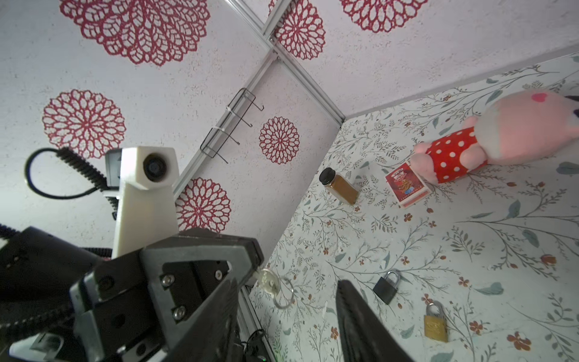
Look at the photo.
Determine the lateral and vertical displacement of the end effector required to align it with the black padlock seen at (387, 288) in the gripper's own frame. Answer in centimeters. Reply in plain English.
To line the gripper up with the black padlock seen at (387, 288) in its own frame, it should move 17.2 centimeters to the right and 22.7 centimeters down.
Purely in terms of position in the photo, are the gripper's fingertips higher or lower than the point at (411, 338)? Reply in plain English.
In the photo, the gripper's fingertips appear higher than the point at (411, 338).
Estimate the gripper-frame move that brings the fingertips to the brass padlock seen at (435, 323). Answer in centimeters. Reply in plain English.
The fingertips will meet the brass padlock seen at (435, 323) after a gripper-frame move of 20.1 centimeters to the right, 20.2 centimeters down and 9.7 centimeters forward.
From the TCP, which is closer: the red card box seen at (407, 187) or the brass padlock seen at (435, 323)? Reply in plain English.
Considering the red card box seen at (407, 187) and the brass padlock seen at (435, 323), the one nearest the gripper tips turns out to be the brass padlock.
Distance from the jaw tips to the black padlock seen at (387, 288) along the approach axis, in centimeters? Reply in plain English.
The black padlock seen at (387, 288) lies ahead of the gripper tips, along the gripper axis, by 16.4 centimeters.
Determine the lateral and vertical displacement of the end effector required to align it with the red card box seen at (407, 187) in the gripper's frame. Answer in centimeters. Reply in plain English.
The in-plane displacement from the gripper axis to the red card box seen at (407, 187) amounts to 24.7 centimeters to the right and 11.6 centimeters down.
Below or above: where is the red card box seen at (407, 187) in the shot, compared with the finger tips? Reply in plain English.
In the shot, the red card box seen at (407, 187) is above the finger tips.
